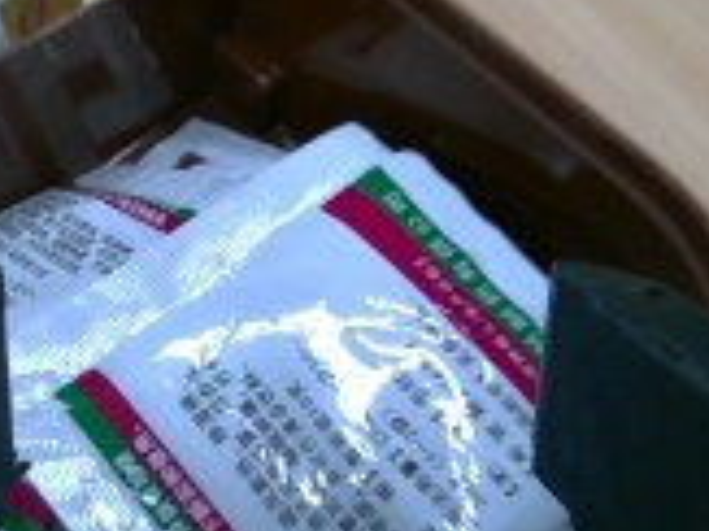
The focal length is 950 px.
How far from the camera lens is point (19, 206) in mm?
177

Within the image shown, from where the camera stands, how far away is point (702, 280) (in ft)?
0.493

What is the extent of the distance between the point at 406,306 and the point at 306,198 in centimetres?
2.4

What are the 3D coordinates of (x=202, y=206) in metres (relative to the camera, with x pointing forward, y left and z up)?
(0.161, 0.026, 0.010)

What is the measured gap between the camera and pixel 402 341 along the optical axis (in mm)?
140

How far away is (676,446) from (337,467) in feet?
0.181

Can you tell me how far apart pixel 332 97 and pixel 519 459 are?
8.8cm

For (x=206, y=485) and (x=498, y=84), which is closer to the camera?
(x=206, y=485)

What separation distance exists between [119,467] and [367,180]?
61 mm

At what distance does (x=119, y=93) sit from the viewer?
186 millimetres

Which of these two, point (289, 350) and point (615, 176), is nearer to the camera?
point (289, 350)

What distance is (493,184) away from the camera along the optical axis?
176mm

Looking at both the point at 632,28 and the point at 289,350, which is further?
the point at 632,28

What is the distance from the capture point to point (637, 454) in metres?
0.087

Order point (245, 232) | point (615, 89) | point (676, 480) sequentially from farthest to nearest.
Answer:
point (615, 89), point (245, 232), point (676, 480)

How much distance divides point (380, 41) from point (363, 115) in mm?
19

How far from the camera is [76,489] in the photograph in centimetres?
12.0

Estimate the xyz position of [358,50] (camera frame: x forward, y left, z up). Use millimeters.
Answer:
(181, 0, 41)

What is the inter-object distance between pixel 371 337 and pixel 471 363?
1.5cm

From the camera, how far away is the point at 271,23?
0.631 ft

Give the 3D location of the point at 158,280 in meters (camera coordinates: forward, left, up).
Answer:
(0.139, 0.029, -0.002)

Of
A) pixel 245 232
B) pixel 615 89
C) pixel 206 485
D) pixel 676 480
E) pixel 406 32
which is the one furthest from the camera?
pixel 615 89

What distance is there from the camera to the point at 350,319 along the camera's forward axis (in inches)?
5.51
